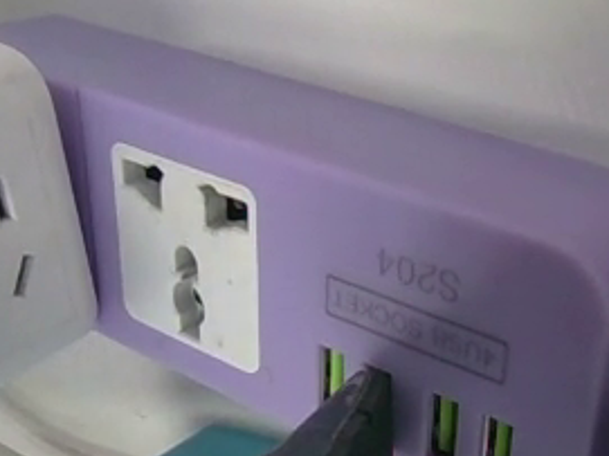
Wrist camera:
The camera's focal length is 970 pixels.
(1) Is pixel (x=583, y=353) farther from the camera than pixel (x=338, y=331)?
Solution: no
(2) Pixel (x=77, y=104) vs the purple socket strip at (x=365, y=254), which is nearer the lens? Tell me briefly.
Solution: the purple socket strip at (x=365, y=254)
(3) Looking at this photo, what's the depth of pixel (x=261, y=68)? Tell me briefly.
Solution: Roughly 18.9cm from the viewpoint.
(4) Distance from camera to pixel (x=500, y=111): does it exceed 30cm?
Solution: no
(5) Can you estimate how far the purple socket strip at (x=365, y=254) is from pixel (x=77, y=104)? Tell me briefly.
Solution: Around 6.4cm, point to point.
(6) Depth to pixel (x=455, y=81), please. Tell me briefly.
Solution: 16.0cm, roughly.
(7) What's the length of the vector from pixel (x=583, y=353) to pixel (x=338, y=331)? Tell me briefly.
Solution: Around 4.1cm.
